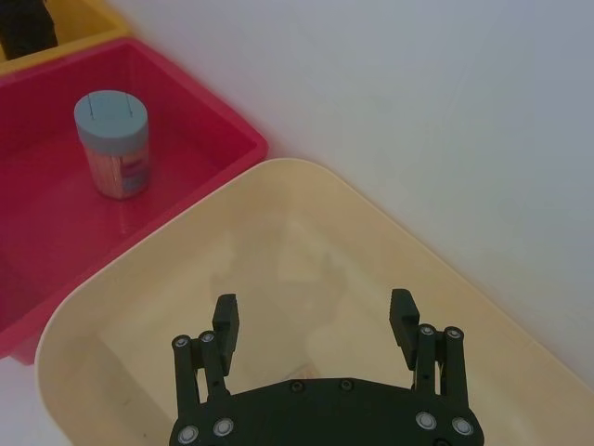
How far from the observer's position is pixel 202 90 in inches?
12.89

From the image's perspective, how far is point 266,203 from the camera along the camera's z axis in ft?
1.093

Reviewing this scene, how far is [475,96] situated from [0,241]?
0.351 meters

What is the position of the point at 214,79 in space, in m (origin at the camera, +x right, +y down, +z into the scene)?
(-0.081, -0.139, 0.352)

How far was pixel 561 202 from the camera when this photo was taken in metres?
0.221

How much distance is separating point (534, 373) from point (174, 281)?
0.967 ft

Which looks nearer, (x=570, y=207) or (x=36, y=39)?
(x=570, y=207)

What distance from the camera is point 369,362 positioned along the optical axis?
30.2 centimetres

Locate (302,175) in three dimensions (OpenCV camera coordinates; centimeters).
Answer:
(0.3, -4.0, 31.0)

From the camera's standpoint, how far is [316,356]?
29.3 centimetres

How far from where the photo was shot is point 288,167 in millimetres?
306

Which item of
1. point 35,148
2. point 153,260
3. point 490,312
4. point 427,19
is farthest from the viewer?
point 35,148

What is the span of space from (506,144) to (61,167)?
0.347 metres

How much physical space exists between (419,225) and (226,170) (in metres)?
0.160

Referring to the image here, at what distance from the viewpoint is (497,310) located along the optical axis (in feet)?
0.901

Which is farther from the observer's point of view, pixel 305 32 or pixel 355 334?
pixel 355 334

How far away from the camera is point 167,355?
264 mm

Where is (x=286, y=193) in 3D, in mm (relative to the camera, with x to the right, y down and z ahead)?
(-11, -26, 330)

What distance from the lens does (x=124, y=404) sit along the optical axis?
0.243 metres

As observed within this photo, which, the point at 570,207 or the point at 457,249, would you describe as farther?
the point at 457,249

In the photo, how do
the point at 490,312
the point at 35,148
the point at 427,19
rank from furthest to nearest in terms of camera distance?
the point at 35,148 → the point at 490,312 → the point at 427,19

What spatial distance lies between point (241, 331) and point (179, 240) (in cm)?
8.7
